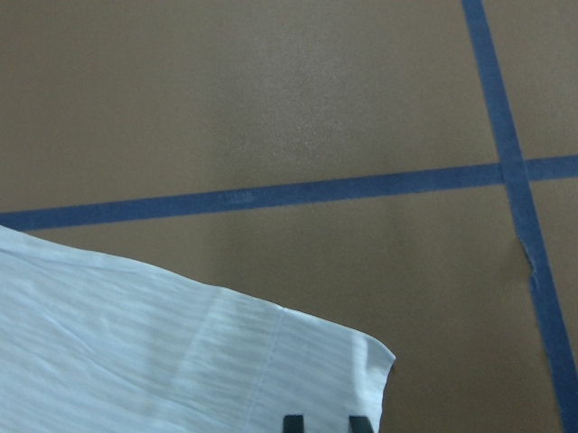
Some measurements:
(1) For this image, determine the depth of point x=468, y=198.
(1) 18.1 centimetres (2) 11.5 centimetres (3) 7.3 centimetres (4) 28.4 centimetres
Solution: 1
(2) how far away is point x=41, y=363 from the camera in this shot
(1) 38.0 centimetres (2) 17.3 centimetres
Solution: 2
(3) Depth reading at point x=102, y=304?
(1) 59.7 centimetres (2) 26.7 centimetres (3) 17.9 centimetres (4) 39.9 centimetres
Solution: 3
